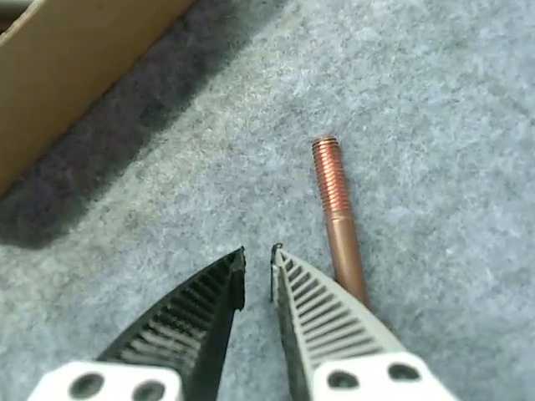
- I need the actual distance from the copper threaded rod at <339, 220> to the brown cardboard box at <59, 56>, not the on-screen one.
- around 100 mm
